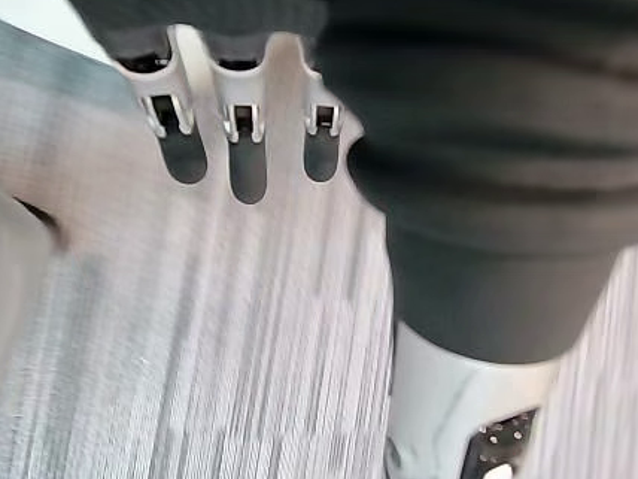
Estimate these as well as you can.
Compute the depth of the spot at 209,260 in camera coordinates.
61.4 cm

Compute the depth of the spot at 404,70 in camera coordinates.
5.0 cm

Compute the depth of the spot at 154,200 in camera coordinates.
57.7 cm

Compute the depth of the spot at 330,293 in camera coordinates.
72.6 cm

